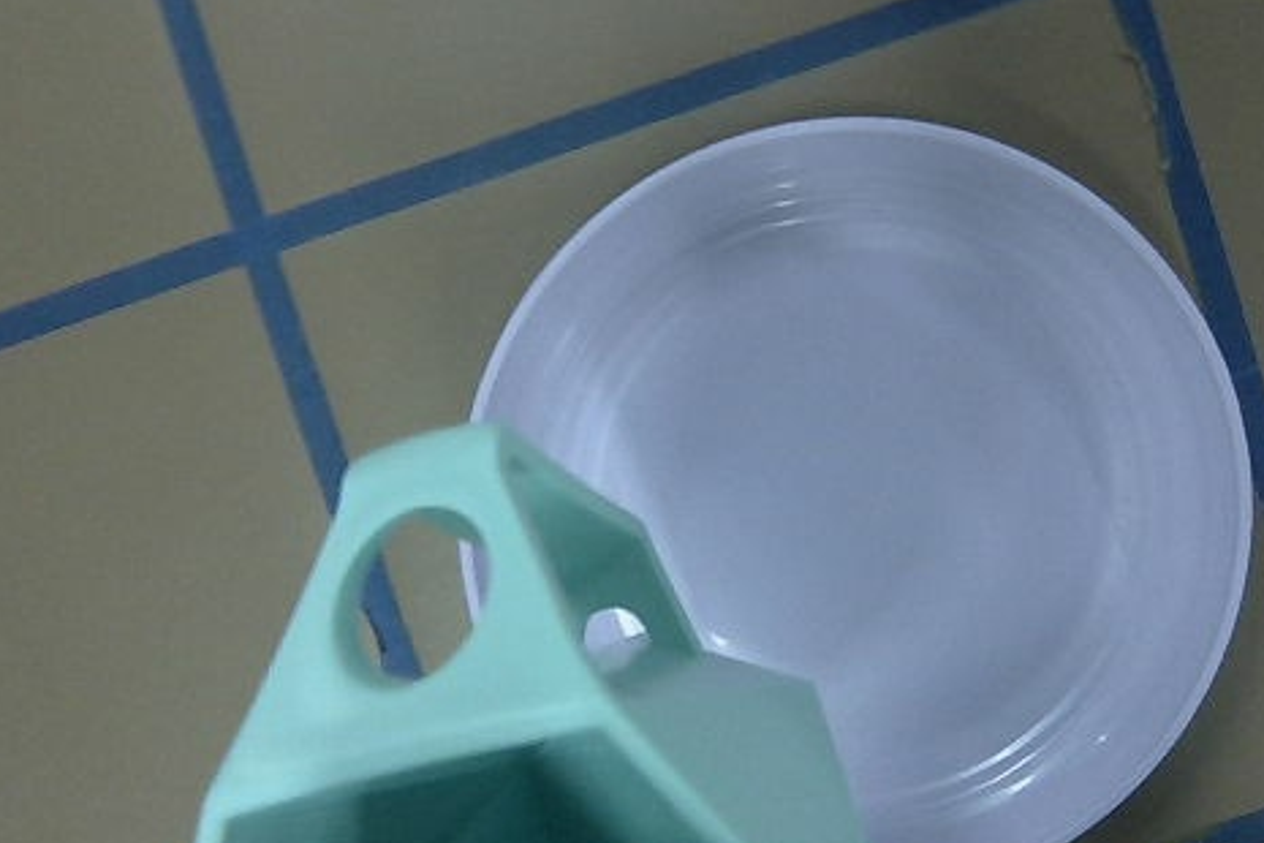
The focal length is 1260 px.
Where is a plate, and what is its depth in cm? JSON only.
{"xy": [909, 409], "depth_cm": 33.7}
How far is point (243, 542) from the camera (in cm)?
34.8
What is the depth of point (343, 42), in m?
0.335
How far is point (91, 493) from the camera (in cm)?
34.8
